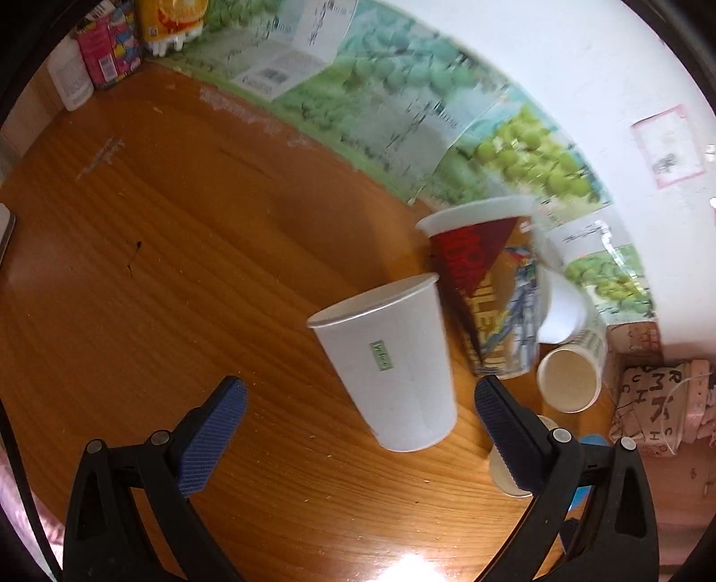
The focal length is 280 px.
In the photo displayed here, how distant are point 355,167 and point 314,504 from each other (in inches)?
9.98

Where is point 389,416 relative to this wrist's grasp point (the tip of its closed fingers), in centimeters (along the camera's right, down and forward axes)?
(1.6, 2.5, 0.1)

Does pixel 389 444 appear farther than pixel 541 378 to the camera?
No

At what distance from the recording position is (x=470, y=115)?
20.3 cm

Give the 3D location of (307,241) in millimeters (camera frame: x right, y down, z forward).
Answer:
(-35, -38, 179)

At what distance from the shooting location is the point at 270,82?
189 mm

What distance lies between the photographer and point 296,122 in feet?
0.626

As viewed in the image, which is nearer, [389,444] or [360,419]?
[389,444]

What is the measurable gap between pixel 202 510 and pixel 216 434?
0.403 feet

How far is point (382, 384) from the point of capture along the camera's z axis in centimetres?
12.4

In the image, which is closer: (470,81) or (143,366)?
(143,366)

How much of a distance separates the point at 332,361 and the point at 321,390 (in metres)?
0.044

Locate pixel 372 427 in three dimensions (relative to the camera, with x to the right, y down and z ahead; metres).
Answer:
(0.008, 0.072, 0.142)

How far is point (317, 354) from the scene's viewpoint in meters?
0.170

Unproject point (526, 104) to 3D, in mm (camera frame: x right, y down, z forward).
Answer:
(145, -169, 160)

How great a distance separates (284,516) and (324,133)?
11.58 inches

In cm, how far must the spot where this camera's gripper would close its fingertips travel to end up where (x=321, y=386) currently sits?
4.8

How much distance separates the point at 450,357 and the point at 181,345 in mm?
190

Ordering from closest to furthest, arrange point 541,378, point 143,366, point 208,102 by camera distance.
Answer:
1. point 143,366
2. point 208,102
3. point 541,378

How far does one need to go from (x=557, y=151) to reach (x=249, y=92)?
0.946 ft

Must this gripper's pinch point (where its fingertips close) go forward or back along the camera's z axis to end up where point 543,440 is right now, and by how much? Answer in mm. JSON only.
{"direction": "back", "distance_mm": 69}

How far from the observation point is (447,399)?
0.137m

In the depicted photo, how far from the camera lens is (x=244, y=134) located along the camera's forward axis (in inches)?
6.93

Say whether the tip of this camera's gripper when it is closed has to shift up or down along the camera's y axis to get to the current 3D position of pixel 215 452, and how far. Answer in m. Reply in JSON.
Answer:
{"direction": "down", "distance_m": 0.019}

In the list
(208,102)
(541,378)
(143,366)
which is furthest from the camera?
(541,378)

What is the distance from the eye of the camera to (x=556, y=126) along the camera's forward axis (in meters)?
0.159

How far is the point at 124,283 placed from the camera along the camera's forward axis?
13.4 cm
